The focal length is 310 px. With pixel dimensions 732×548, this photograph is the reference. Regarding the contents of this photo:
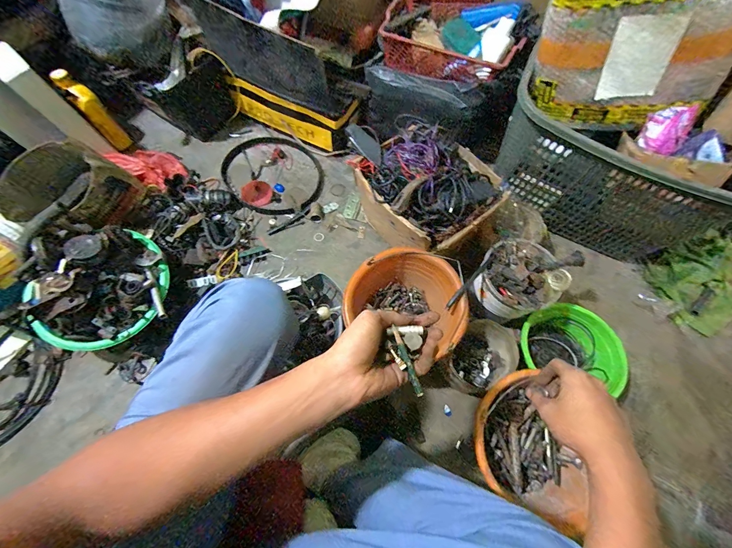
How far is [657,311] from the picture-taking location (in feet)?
2.577

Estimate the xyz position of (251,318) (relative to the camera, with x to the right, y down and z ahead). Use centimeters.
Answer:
(-12.6, 4.9, 34.6)

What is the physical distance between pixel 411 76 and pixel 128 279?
2.752ft

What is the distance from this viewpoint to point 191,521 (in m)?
0.368

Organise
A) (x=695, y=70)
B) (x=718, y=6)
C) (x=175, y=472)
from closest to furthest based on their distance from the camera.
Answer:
(x=175, y=472)
(x=718, y=6)
(x=695, y=70)

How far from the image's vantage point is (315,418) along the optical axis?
0.292 metres

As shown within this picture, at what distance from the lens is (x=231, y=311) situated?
1.132 feet

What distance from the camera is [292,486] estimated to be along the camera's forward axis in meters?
0.506

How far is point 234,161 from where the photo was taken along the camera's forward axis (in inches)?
38.53

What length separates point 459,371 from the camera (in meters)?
0.734

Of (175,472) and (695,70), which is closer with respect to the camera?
(175,472)

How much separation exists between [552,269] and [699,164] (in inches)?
12.68

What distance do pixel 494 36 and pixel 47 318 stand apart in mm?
1142

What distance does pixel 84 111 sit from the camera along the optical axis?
858mm

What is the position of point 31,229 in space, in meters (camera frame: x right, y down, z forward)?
(-0.631, -0.083, 0.591)

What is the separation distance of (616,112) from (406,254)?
53.4 cm

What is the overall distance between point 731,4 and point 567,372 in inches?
25.59

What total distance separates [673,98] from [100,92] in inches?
53.53

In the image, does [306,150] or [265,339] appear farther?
[306,150]

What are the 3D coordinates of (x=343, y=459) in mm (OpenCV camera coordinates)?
(-43, 344, 580)

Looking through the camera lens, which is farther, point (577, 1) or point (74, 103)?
point (74, 103)

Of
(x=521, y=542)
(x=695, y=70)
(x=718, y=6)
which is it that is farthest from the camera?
(x=695, y=70)

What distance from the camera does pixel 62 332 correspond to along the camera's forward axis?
2.052 ft
